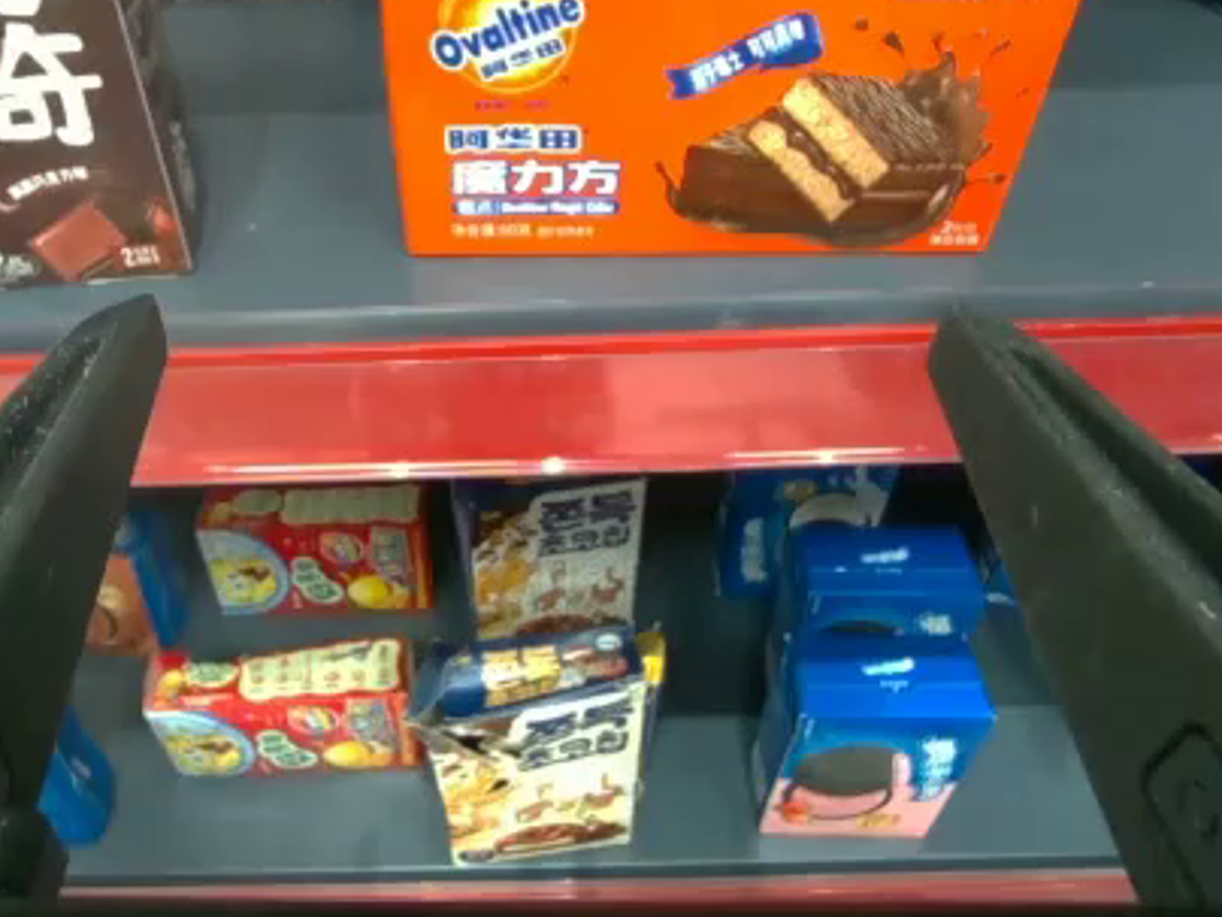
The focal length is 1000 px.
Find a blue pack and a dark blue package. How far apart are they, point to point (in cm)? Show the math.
Blue pack: pixel (875, 724), depth ~ 49.2 cm
Dark blue package: pixel (881, 579), depth ~ 52.8 cm
Gap across the image ~ 6.7 cm
Depth gap = 52.8 - 49.2 = 3.6 cm
Distance = sqrt(gap across the image**2 + depth gap**2) = sqrt(6.7**2 + 3.6**2) = 7.6 cm
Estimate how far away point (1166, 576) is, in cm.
8.4
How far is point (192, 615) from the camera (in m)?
0.595
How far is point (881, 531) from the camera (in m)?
0.550
